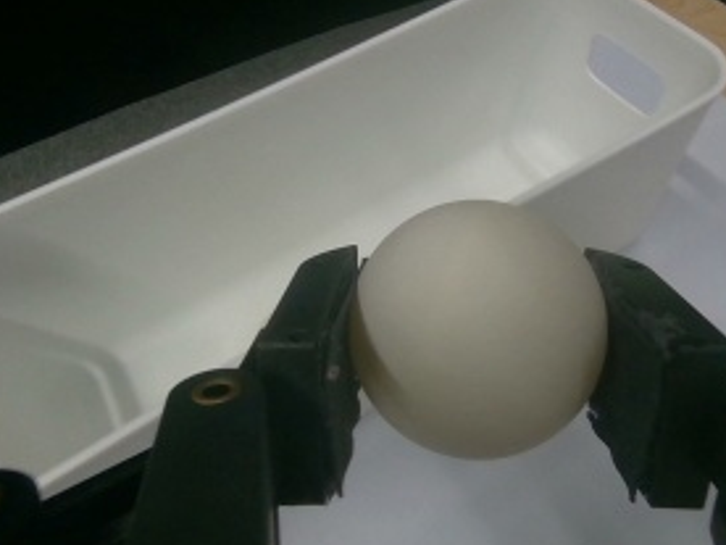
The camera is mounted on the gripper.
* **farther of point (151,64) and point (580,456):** Point (151,64).
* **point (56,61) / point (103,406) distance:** 40 inches.
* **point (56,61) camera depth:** 42 inches.
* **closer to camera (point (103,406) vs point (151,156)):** Point (151,156).
